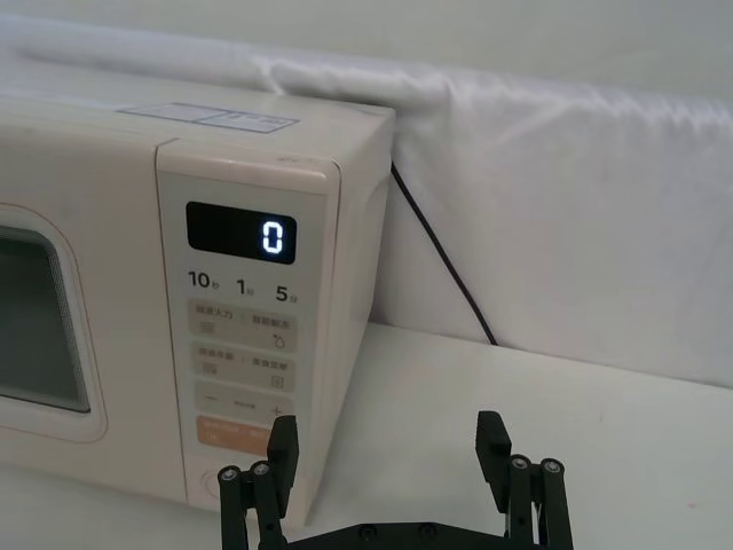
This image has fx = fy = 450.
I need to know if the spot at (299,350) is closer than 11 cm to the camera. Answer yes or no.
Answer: no
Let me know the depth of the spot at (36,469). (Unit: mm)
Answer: 315 mm
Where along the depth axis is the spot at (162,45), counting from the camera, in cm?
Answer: 46.1 cm
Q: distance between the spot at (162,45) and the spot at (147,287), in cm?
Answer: 35.0 cm
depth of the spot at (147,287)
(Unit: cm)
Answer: 23.1 cm
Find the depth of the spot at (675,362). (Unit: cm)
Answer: 51.8 cm
